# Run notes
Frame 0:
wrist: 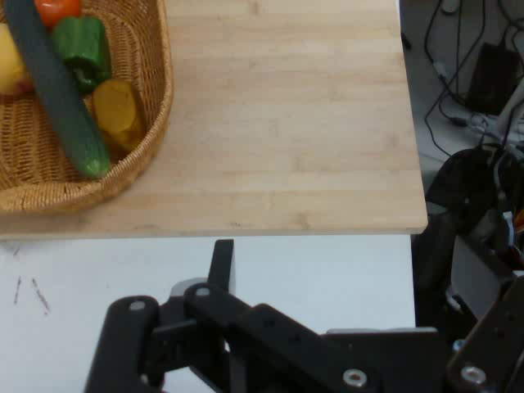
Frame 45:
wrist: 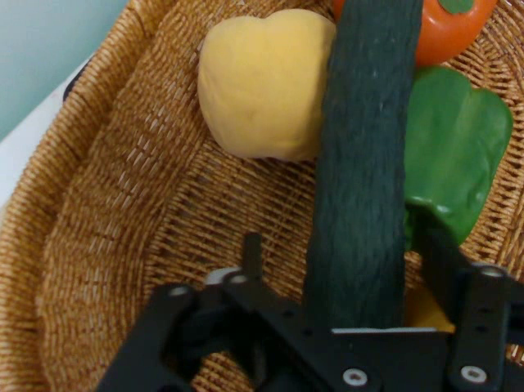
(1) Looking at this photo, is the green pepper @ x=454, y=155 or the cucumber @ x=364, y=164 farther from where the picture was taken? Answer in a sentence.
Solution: The green pepper lies farther out.
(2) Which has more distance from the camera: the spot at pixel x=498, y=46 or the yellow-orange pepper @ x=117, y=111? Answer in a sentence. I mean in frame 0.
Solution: My answer is the spot at pixel x=498, y=46.
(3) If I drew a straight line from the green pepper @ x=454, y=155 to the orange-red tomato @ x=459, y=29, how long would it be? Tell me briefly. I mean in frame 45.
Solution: About 7.1 cm.
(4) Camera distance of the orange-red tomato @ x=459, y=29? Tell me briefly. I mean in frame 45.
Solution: Depth: 24.8 cm.
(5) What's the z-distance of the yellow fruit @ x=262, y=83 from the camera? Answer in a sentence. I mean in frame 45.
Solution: It's roughly 21.7 cm from the lens.
